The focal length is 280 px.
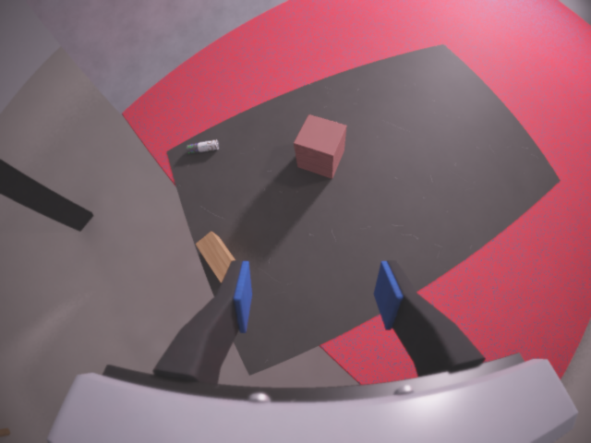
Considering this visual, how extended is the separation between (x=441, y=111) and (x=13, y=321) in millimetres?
2584

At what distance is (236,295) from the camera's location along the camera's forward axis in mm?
89

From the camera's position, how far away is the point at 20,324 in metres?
1.162

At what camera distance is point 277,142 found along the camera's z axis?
39.7 centimetres

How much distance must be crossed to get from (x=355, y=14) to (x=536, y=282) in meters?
0.632

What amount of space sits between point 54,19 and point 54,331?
5.466 ft

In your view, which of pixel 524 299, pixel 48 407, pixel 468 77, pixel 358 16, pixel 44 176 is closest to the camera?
pixel 524 299

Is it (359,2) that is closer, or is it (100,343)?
(359,2)

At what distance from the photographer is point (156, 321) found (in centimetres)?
111.3

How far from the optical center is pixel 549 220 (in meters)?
0.315

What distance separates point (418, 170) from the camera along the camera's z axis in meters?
0.362

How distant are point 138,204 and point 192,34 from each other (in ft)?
3.351

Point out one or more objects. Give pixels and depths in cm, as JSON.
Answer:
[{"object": "battery", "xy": [202, 147], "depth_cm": 39.5}, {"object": "block", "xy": [319, 146], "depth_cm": 31.9}]

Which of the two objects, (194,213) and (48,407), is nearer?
(194,213)

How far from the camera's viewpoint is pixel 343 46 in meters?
0.459

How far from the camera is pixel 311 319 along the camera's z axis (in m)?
0.316

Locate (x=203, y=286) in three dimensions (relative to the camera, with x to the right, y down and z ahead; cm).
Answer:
(-40.1, 28.4, 114.6)

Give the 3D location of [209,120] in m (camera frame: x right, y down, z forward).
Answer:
(-0.144, -0.168, 0.428)
